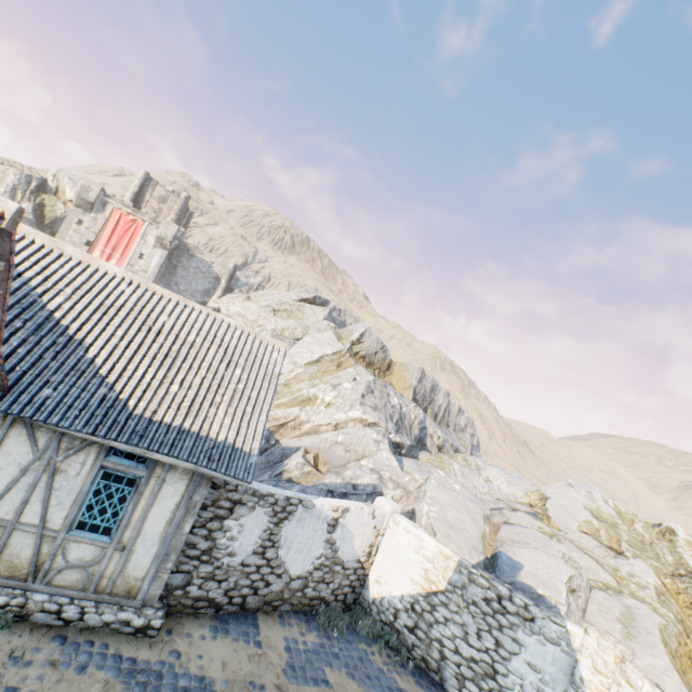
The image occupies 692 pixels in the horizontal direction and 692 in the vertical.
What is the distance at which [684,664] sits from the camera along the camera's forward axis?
9.23 metres

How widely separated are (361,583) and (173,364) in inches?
336

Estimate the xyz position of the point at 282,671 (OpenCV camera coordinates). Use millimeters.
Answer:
(-1340, 6904, 7328)

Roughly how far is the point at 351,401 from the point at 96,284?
15542mm

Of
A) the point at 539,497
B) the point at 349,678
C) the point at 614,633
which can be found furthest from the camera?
the point at 539,497

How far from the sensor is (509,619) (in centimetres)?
876

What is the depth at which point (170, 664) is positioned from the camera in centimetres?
646

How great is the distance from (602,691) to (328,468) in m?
11.7

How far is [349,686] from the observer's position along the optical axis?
7.71 m

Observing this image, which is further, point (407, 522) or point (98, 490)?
point (407, 522)

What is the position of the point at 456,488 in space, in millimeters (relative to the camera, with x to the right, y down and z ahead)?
(4697, 6026, 14664)

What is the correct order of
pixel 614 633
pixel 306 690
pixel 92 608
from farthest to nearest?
1. pixel 614 633
2. pixel 306 690
3. pixel 92 608

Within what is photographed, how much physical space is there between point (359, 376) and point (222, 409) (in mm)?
21059

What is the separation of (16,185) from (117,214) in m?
8.97

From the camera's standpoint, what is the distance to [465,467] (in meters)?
22.7

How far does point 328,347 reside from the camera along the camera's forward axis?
1243 inches

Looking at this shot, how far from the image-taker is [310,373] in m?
29.9

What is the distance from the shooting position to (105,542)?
6.64 metres

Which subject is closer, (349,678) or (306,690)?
(306,690)

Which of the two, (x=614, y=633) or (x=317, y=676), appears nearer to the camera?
(x=317, y=676)

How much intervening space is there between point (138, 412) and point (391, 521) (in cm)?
800

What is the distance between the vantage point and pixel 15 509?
6.17 meters

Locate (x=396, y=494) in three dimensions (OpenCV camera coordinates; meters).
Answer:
(2.10, 6.21, 14.45)
